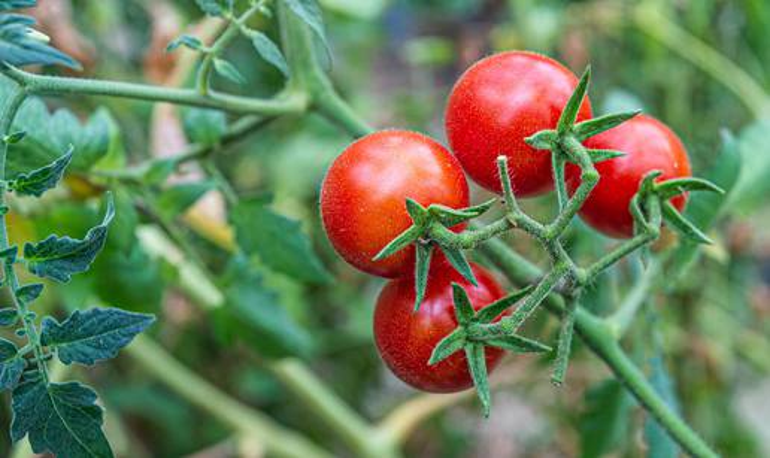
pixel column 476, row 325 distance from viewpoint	27cm
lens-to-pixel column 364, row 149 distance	28cm
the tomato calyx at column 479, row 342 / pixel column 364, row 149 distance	5cm
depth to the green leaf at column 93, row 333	26cm
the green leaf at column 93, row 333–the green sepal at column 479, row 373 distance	7cm
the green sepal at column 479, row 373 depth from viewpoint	26cm
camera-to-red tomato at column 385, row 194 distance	27cm
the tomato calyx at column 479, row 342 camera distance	27cm
